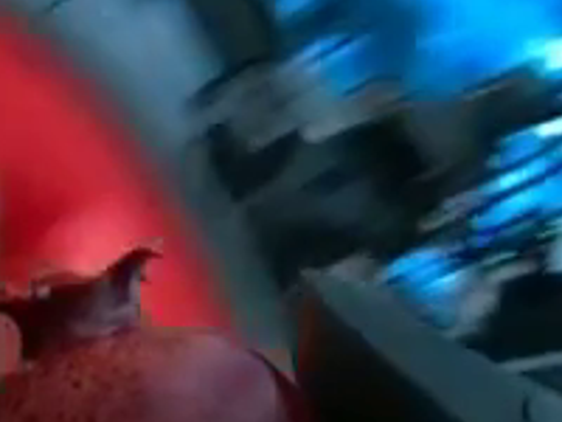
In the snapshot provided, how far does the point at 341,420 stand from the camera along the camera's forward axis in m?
0.097

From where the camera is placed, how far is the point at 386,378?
0.288ft

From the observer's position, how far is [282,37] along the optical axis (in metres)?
1.190

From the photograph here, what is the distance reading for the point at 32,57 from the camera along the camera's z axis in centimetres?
30.5

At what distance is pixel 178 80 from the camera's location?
143.59 inches

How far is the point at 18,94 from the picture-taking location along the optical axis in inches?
12.12

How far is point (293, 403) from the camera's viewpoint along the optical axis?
93mm

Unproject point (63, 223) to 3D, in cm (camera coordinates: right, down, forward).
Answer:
(-7.1, 0.4, 29.4)

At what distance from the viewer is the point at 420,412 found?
0.082 metres

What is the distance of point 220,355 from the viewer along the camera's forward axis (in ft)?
0.299
